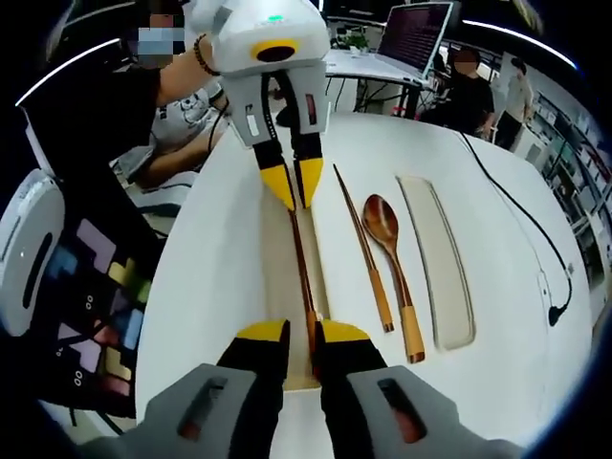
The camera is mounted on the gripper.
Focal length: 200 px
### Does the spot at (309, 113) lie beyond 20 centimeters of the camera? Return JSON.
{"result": false}

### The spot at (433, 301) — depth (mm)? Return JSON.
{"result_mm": 162}

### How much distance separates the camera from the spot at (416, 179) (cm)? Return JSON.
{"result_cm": 26.8}

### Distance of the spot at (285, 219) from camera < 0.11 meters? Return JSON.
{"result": false}

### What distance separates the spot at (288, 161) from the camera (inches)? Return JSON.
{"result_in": 11.6}

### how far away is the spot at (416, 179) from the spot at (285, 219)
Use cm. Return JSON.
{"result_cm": 20.8}

